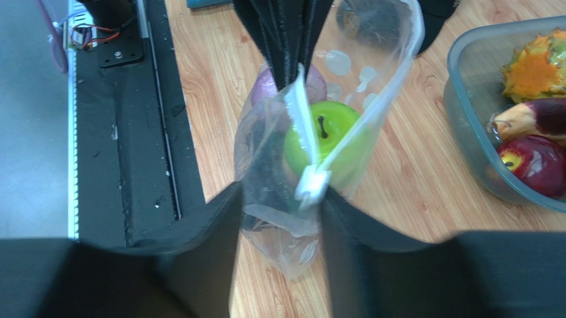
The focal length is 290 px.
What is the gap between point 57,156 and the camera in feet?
1.264

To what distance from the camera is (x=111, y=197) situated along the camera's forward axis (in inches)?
14.19

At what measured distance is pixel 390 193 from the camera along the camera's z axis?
365 millimetres

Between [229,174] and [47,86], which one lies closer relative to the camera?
[229,174]

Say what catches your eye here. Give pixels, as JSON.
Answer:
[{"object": "purple onion", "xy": [265, 86]}]

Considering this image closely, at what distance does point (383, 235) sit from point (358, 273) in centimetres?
2.2

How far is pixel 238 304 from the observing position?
31.6cm

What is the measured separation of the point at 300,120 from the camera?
0.148 metres

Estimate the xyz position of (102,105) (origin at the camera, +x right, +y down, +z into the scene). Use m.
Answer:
(-0.268, -0.080, 0.418)

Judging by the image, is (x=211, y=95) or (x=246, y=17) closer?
(x=246, y=17)

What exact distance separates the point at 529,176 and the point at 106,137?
1.701 feet

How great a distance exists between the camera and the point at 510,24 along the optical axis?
0.373 m

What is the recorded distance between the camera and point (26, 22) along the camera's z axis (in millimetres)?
486

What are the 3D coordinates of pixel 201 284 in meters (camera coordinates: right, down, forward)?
(-0.020, 0.032, 0.071)

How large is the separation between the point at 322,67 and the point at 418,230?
0.752ft

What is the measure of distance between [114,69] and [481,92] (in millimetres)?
565

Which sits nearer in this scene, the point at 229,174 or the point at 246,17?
the point at 246,17

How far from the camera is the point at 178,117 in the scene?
1.368 ft
